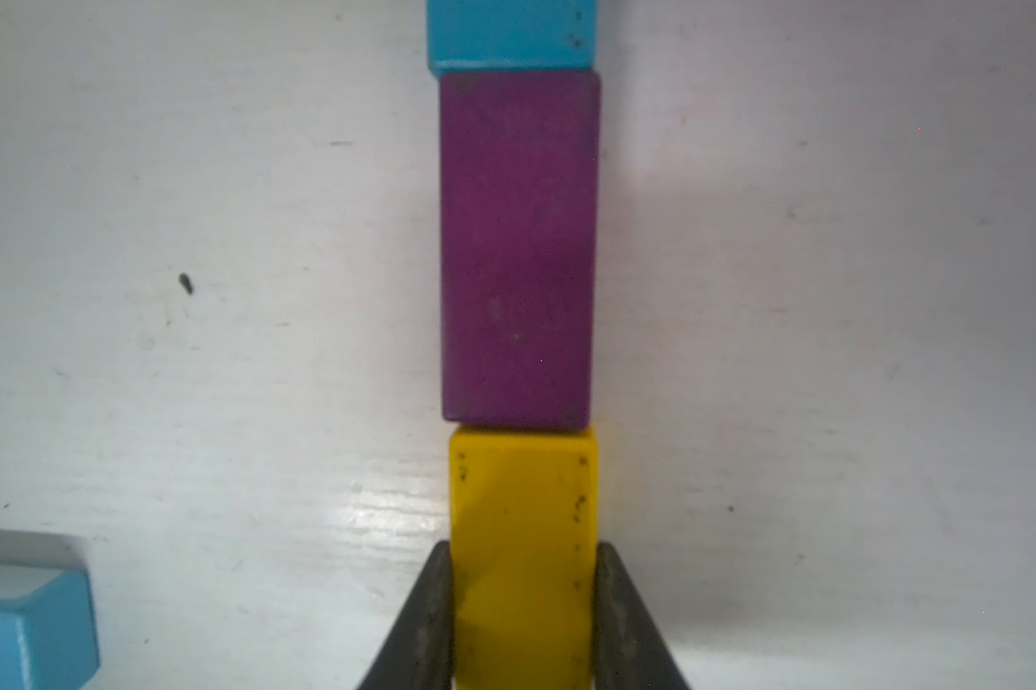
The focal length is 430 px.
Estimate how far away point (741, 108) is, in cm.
8.4
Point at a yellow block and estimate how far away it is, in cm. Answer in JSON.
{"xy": [524, 504], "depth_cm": 8.1}
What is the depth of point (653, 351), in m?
0.092
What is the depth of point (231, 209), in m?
0.094
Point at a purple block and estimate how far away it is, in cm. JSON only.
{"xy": [518, 246], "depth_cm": 7.6}
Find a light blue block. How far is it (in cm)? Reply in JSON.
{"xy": [511, 4], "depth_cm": 7.2}
